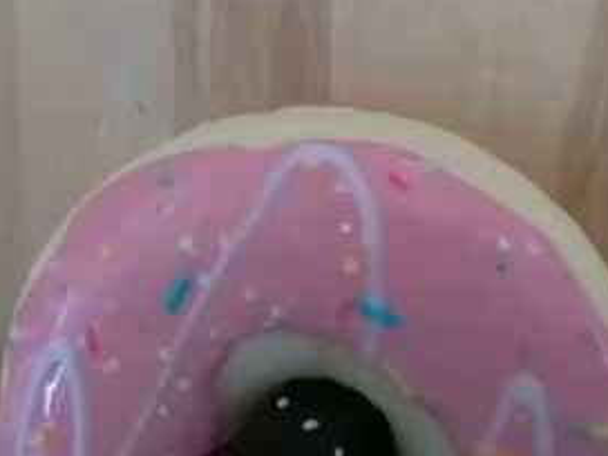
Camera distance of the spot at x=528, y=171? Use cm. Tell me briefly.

It's about 9.4 cm away.

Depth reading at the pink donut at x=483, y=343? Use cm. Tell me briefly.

Its depth is about 7.7 cm.

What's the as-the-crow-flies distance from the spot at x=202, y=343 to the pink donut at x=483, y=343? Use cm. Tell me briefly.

About 3.1 cm apart.

